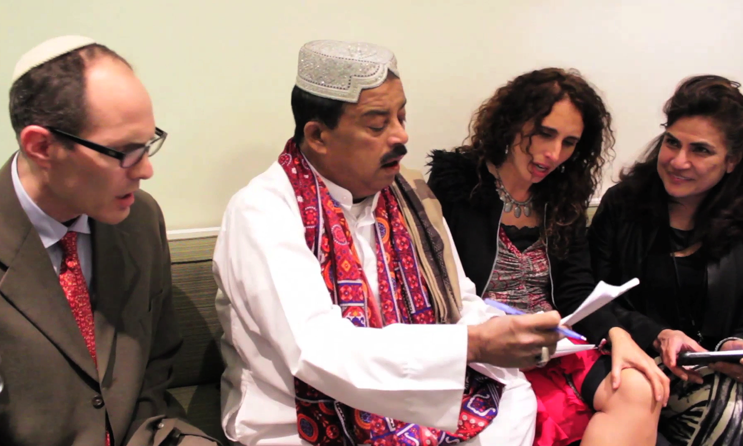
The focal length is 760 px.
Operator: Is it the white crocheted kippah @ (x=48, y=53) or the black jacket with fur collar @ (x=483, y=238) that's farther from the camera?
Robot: black jacket with fur collar
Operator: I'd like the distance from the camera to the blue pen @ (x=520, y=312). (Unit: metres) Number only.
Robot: 1.249
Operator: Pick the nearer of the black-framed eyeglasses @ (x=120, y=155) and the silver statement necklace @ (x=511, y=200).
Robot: black-framed eyeglasses
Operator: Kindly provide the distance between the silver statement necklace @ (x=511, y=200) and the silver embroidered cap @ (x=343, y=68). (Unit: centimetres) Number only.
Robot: 49.9
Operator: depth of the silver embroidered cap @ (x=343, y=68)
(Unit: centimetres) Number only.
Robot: 118.1
